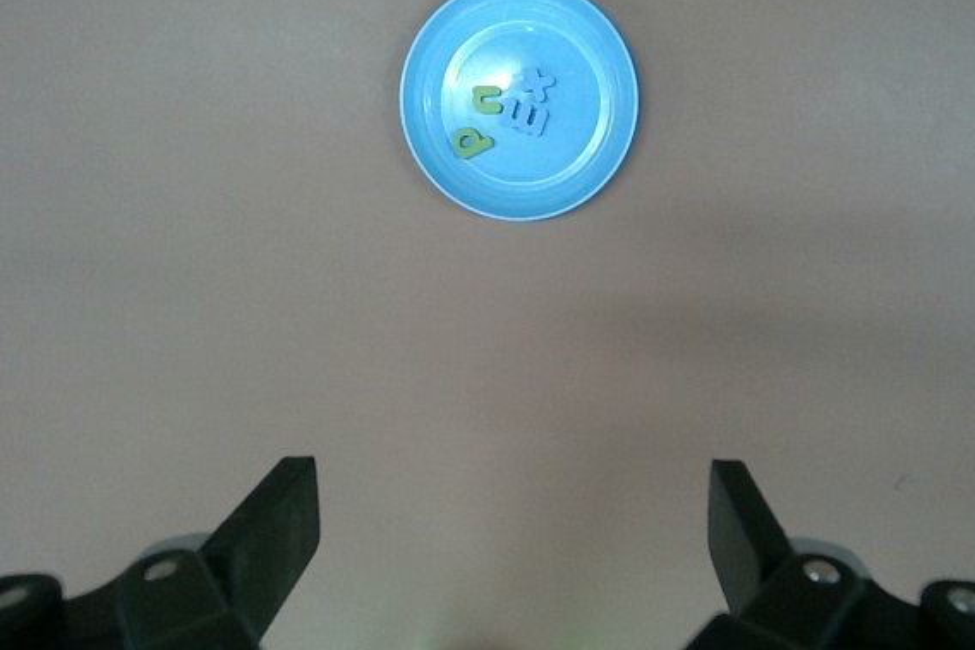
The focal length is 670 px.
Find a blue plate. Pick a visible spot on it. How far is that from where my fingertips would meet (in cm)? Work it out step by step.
Where the fingertips would meet: pixel (513, 497), depth ≈ 16.4 cm
Blue plate: pixel (520, 79), depth ≈ 57.0 cm
Forward = object depth − fingertip depth = 57.0 − 16.4 = 40.6 cm
Right of the fingertips ≈ -1.9 cm
Down from the fingertips ≈ -20.5 cm
Distance = √(forward² + right² + down²) = √(40.6² + (-1.9)² + (-20.5)²) = 45.5 cm
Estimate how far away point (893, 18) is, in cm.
56.7
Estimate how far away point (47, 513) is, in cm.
64.9
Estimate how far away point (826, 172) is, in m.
0.59
